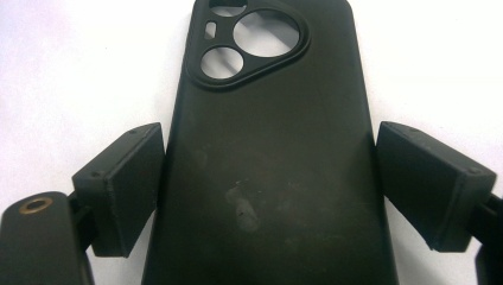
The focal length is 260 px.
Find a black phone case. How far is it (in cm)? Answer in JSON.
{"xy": [271, 215], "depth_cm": 7.4}
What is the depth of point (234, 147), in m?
0.084
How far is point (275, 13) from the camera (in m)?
0.114
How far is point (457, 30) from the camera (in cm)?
13.3
